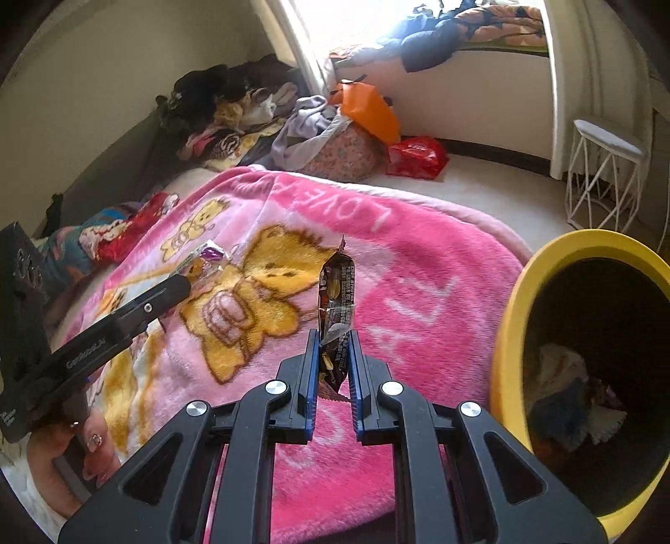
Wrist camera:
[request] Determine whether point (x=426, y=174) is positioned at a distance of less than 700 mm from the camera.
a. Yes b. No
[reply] b
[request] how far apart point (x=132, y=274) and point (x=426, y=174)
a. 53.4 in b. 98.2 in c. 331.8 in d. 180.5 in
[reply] a
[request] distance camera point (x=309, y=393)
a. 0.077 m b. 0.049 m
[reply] a
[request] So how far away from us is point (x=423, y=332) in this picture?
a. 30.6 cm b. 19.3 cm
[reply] b
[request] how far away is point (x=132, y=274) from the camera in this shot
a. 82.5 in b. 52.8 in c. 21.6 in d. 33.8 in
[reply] c
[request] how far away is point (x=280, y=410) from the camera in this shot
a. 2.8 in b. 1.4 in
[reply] a
